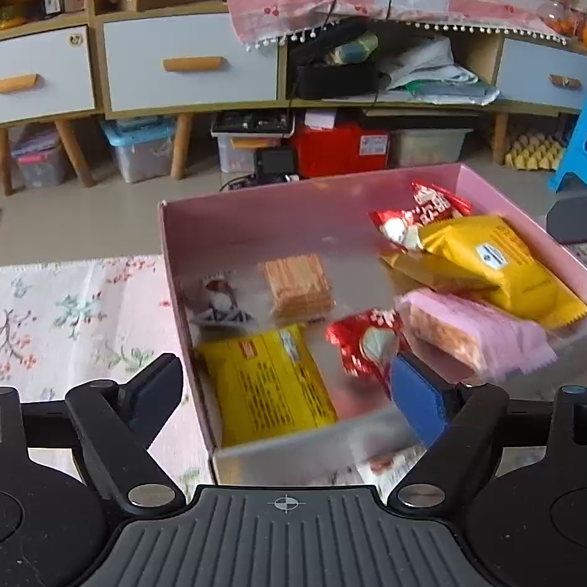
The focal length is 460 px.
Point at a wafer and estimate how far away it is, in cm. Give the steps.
Location: (297, 284)
Endpoints: (290, 256), (307, 322)
Span in pixels = √((307 − 290)² + (322 − 256)²) = 68 px
Actual span ≈ 4.3 cm
Depth = focal length × actual span / span in pixels = 460 × 4.3 / 68 = 29.1 cm
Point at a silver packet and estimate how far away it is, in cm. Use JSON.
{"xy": [220, 303], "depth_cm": 25.7}
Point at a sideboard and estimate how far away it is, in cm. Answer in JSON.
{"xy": [189, 66], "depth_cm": 86.3}
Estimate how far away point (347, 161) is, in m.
1.073
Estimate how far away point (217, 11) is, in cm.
81.7
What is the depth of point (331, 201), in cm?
34.0
